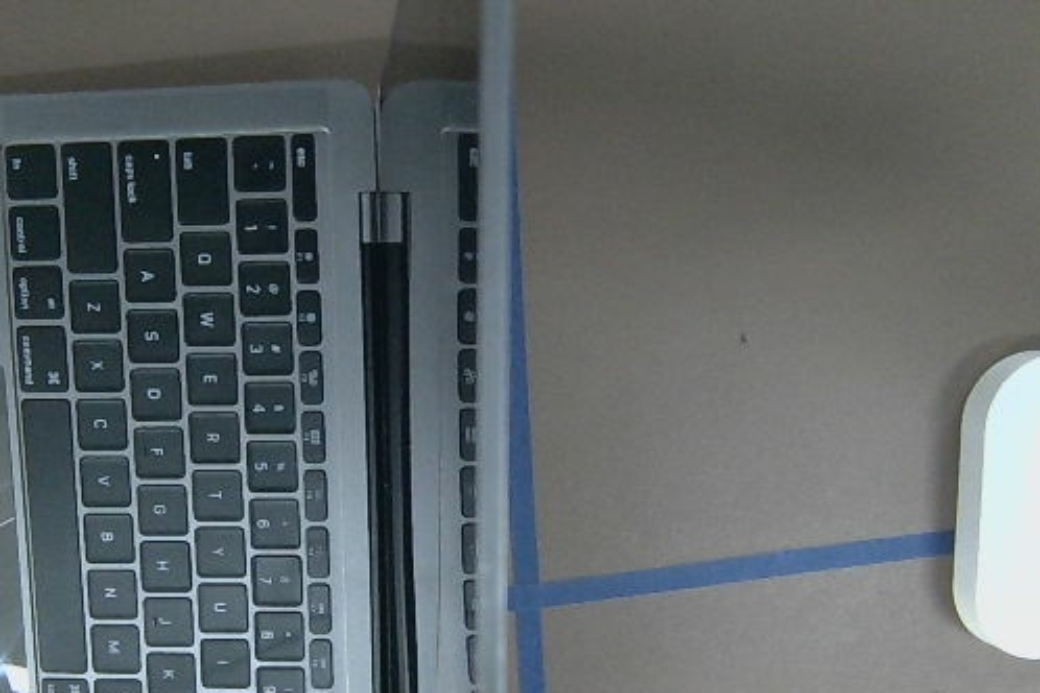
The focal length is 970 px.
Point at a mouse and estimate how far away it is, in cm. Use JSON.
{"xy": [1011, 533], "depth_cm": 37.0}
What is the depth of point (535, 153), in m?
0.346
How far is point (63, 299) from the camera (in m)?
0.329
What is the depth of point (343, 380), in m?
0.326
